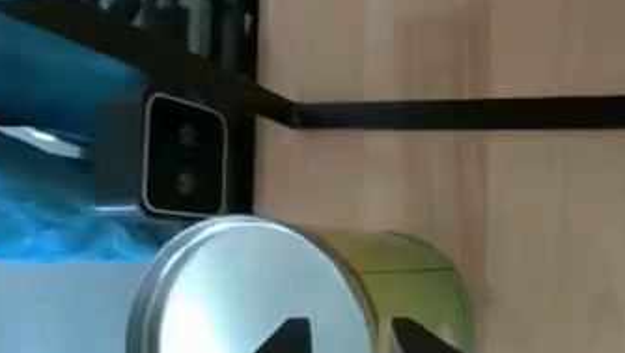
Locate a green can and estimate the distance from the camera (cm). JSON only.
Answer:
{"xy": [221, 307], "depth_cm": 14.5}

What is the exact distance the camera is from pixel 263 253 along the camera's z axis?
5.53 inches

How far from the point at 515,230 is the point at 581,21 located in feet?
0.231

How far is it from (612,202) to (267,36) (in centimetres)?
14.9

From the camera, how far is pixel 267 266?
0.140 meters

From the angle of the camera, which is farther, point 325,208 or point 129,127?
point 325,208

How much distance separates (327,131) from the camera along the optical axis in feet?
0.790

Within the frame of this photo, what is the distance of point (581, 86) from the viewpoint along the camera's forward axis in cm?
19.8

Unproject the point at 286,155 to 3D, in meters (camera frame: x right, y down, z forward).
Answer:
(-0.011, -0.008, 0.249)

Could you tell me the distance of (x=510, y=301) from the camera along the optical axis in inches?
7.87

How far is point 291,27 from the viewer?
25.4 centimetres

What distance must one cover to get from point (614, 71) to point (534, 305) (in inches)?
3.08

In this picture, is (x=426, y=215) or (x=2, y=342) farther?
(x=2, y=342)

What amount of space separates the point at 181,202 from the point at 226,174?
0.027m

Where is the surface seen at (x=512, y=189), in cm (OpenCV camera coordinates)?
(6.7, 0.5, 20.4)

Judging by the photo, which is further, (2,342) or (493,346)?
(2,342)

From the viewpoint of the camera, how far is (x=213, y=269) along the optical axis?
0.480ft

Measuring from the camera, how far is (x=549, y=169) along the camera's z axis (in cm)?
19.9
